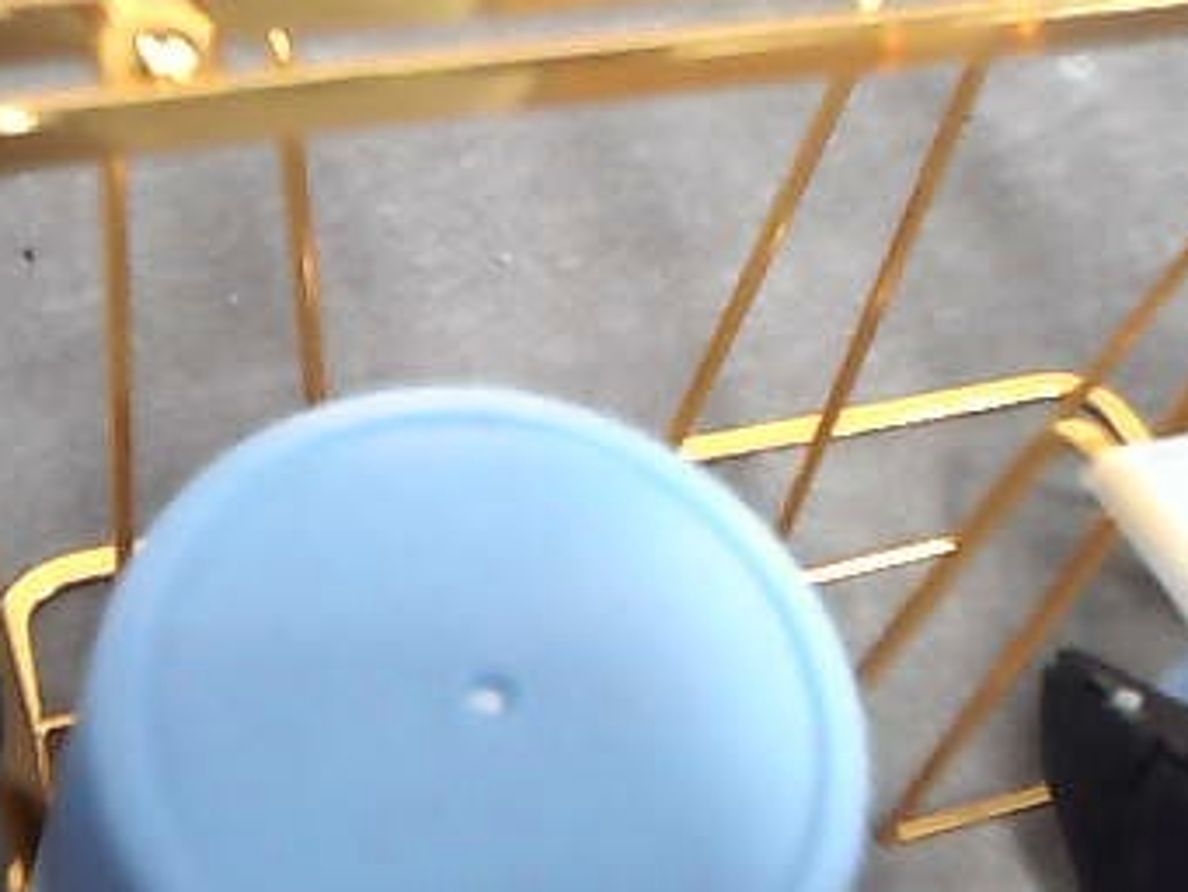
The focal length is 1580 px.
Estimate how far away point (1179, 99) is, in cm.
40.5
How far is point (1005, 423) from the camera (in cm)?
33.0
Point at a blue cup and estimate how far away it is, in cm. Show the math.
Location: (454, 851)
Endpoints: (53, 808), (862, 808)
Span in the image = 862 − 53 = 809 px
Actual span ≈ 5.7 cm
Distance from the camera = focal length × actual span / span in the image = 1580 × 5.7 / 809 = 11.1 cm
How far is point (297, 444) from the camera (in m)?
0.125
